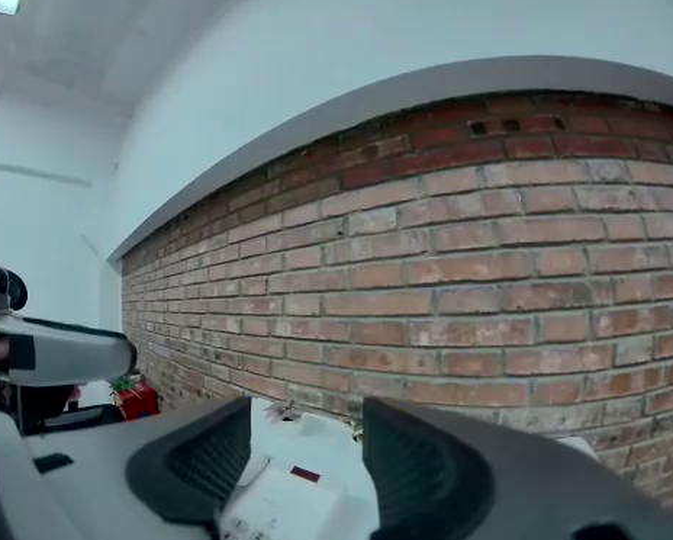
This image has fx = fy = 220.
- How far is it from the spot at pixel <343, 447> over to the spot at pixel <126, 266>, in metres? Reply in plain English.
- A straight line from the spot at pixel <343, 447> to the spot at pixel <126, 266> would be 1.934 metres long.
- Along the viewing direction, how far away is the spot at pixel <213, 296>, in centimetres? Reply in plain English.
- From where the picture was taken, the spot at pixel <213, 296> is about 67.6 centimetres away.
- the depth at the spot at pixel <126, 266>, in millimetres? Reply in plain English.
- The spot at pixel <126, 266> is at a depth of 1261 millimetres.
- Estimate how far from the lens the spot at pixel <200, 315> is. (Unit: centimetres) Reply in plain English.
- The spot at pixel <200, 315> lies at roughly 70.1 centimetres from the camera.
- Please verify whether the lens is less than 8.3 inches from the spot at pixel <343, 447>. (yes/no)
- no
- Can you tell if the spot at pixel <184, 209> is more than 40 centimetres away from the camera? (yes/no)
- yes
